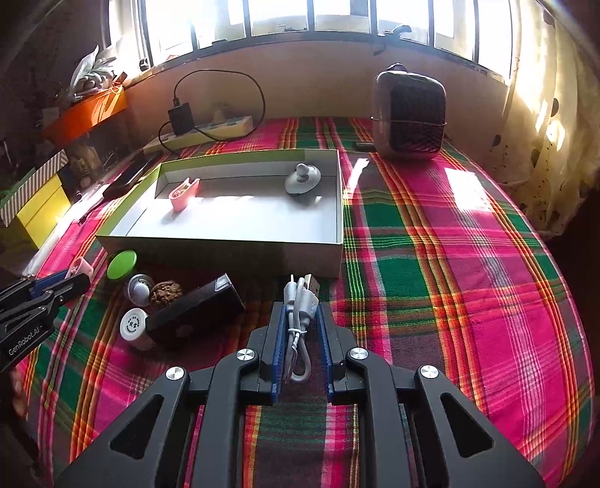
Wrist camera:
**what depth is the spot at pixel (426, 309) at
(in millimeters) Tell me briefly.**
Relative to the camera, the spot at pixel (426, 309) sits at a depth of 142 mm.

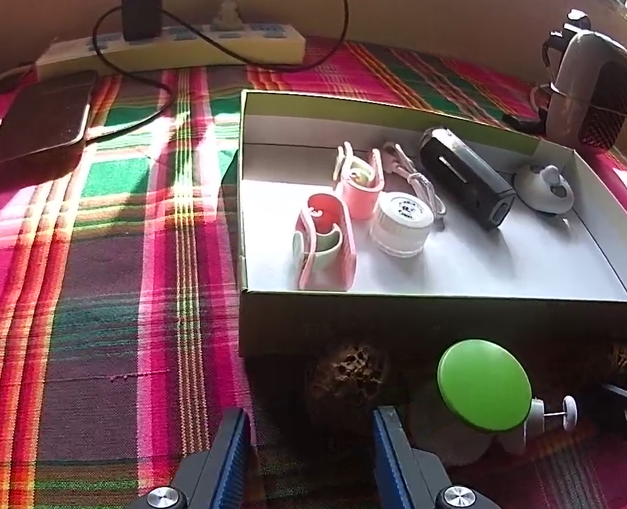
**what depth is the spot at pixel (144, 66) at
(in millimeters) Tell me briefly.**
Relative to the camera, the spot at pixel (144, 66) sits at a depth of 326 mm.

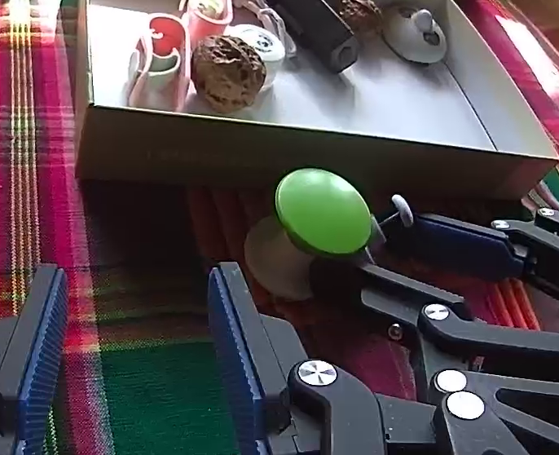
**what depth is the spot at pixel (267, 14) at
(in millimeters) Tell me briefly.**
Relative to the camera, the spot at pixel (267, 14) sits at a depth of 238 mm.

